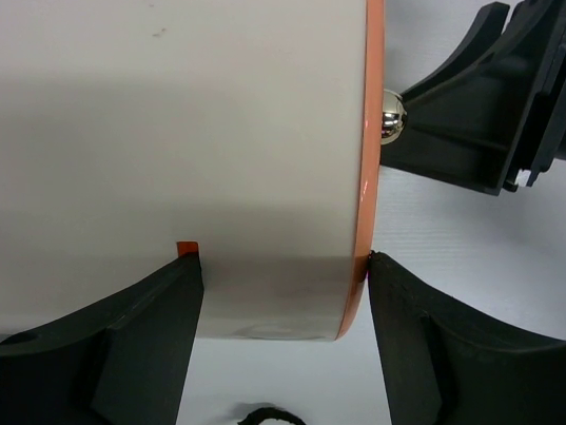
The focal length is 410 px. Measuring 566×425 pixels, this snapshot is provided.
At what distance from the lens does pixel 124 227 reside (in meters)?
0.139

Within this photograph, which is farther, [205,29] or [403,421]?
[205,29]

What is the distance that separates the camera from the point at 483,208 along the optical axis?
0.385 m

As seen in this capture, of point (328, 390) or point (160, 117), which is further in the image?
point (328, 390)

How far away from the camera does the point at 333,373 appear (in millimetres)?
407

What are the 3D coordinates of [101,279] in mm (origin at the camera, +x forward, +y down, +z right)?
(146, 23, -63)

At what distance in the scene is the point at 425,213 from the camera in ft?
1.262

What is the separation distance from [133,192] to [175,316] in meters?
0.043

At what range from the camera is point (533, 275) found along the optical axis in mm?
396

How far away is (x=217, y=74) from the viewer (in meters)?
0.125

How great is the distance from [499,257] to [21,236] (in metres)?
0.392

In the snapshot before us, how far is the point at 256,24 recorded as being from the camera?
4.85 inches

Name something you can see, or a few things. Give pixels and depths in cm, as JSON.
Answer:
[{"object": "cream drum", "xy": [171, 115], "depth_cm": 12.7}]

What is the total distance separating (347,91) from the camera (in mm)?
125

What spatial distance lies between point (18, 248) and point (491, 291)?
0.396m

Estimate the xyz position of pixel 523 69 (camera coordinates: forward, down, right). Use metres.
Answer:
(0.192, -0.069, 0.116)

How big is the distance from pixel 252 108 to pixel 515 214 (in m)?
0.351

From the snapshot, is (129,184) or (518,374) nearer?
(518,374)
